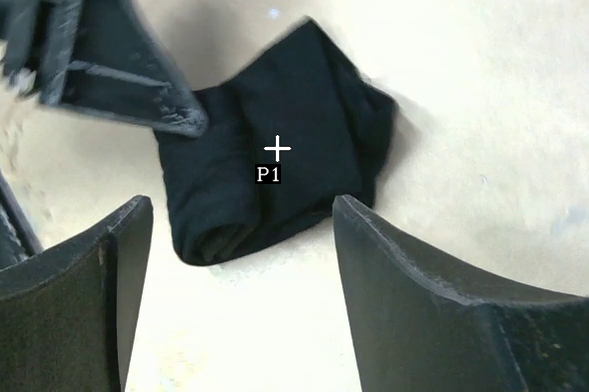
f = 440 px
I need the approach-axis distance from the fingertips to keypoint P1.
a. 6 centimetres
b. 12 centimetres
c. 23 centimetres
a.
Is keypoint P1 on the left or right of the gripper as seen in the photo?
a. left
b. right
b.
